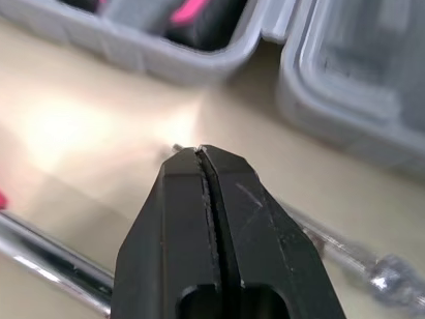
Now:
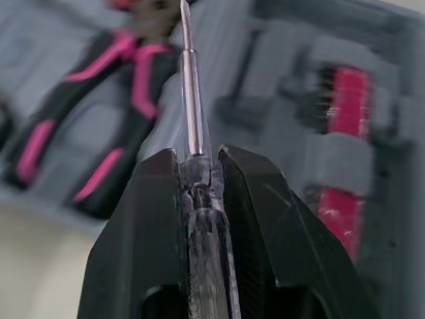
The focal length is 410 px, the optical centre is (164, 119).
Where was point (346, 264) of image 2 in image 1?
on the gripper
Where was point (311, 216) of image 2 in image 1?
on the gripper
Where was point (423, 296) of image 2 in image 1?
out of view
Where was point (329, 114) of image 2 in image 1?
out of view
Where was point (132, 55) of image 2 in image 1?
out of view
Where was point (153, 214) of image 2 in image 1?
on the gripper
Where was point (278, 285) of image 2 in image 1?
on the gripper
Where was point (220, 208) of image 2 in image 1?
on the gripper
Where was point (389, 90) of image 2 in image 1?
out of view
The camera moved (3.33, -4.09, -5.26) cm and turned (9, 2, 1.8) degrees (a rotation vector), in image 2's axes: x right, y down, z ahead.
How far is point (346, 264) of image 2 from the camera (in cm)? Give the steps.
Match in image 1: it moves with the camera, so can't triangulate
Depth by eye ≈ 6.1 cm
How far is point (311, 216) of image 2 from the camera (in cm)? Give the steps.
Match in image 1: it moves with the camera, so can't triangulate
Depth by eye ≈ 6.9 cm
